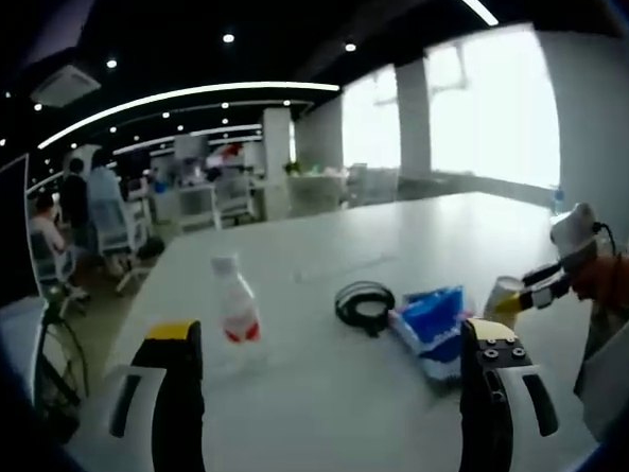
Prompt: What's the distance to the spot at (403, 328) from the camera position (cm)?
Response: 29.2

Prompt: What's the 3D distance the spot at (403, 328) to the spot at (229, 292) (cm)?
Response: 24.3

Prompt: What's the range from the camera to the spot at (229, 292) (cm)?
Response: 24.2

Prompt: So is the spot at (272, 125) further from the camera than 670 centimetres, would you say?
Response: No

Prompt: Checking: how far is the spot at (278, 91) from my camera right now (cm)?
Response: 433.2

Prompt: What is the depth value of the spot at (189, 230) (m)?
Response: 2.123

